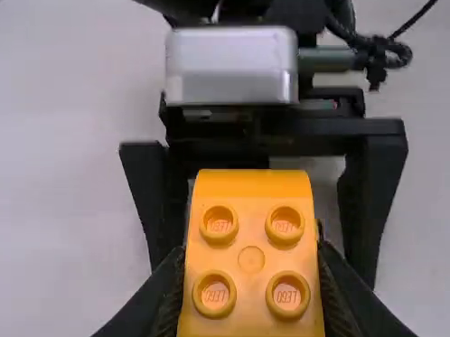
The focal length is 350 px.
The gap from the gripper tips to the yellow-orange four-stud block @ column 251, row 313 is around 1.8 cm.
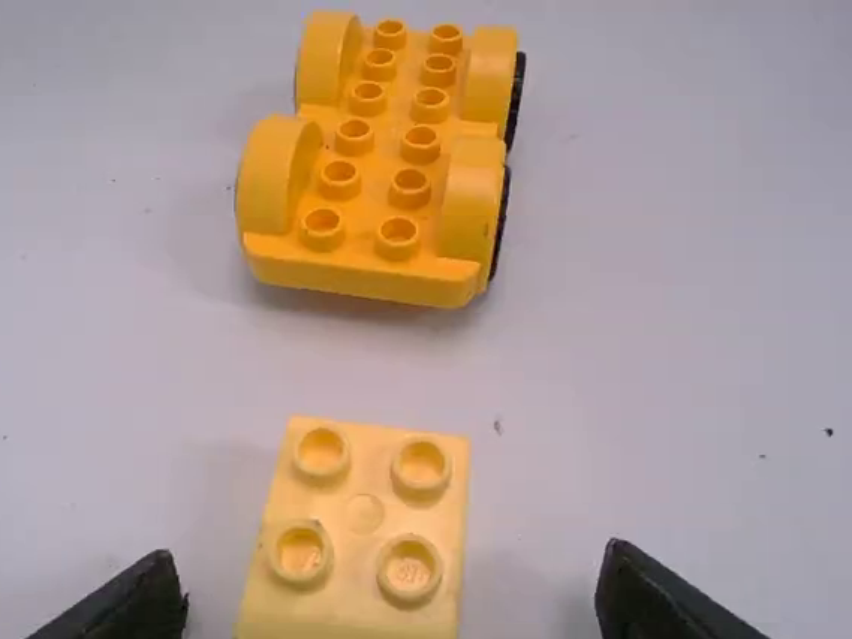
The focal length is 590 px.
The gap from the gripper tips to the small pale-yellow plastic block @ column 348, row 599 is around 1.6 cm.
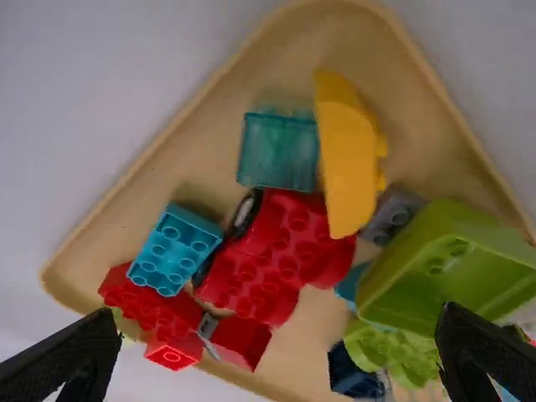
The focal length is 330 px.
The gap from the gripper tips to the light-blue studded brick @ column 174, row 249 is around 10.1 cm.
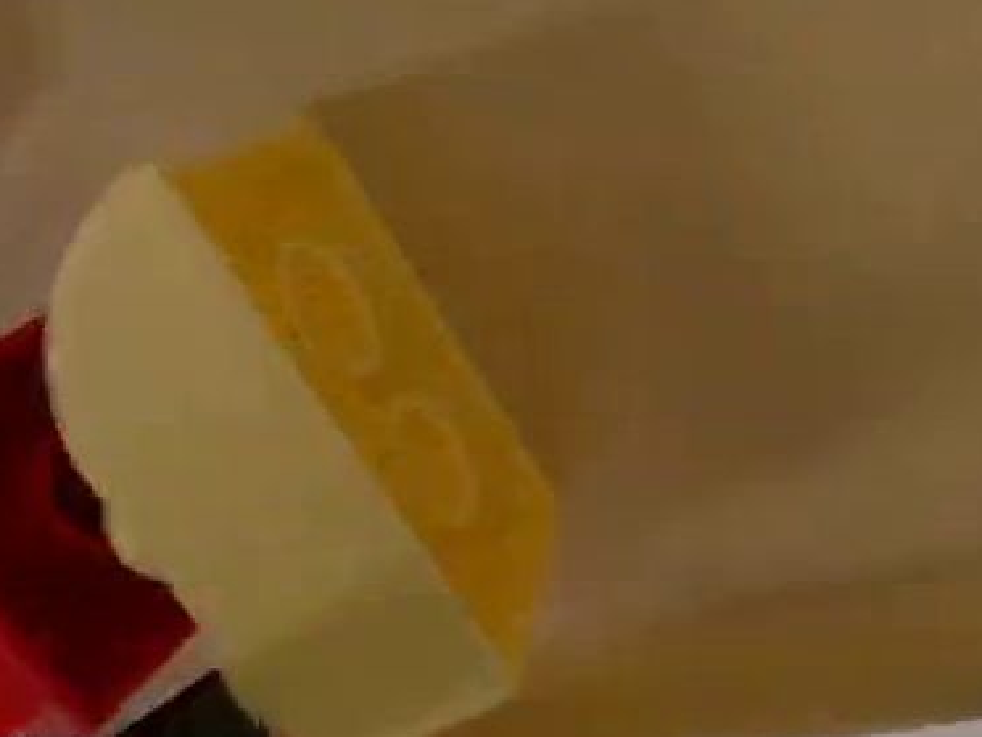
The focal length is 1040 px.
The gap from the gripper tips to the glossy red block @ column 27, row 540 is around 5.6 cm.
